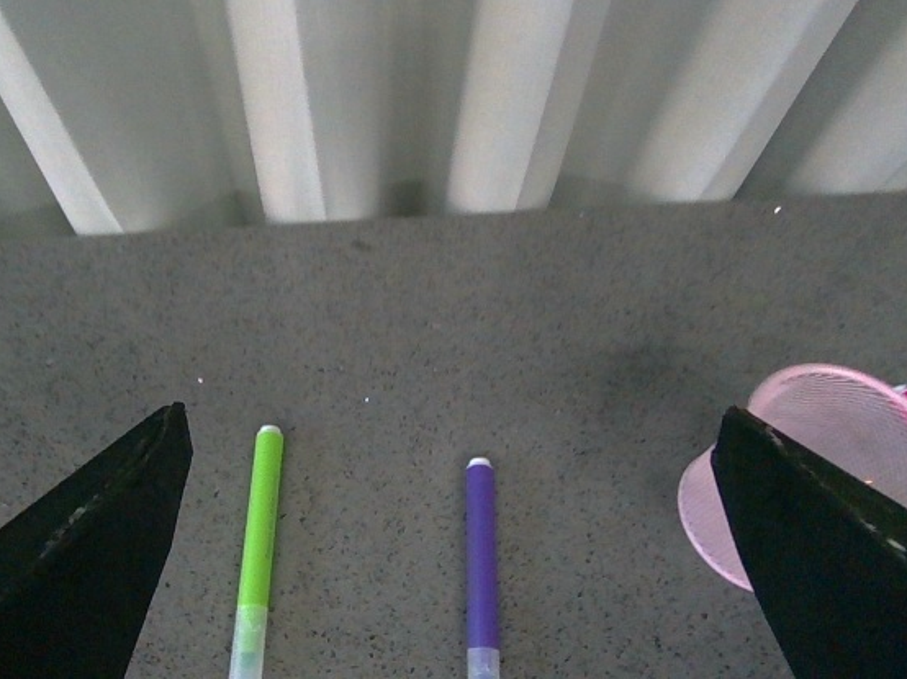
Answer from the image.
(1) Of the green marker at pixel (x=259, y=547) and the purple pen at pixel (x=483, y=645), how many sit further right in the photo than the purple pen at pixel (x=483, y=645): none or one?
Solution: None
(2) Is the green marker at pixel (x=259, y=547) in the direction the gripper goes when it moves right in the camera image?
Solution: No
